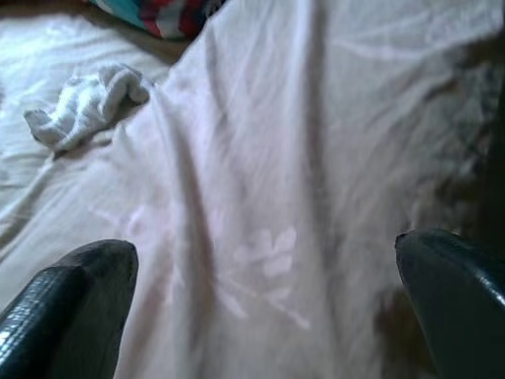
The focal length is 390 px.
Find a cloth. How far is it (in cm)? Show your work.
Location: (89, 102)
Edge pixels: (35, 137), (135, 72)
Size in the image = √((135 − 35)² + (137 − 72)²) = 119 px
True size ≈ 17.3 cm
Depth = focal length × true size / size in the image = 390 × 17.3 / 119 = 56.7 cm
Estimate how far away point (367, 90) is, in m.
0.31
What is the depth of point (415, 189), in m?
0.24
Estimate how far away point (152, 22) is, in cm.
61.3
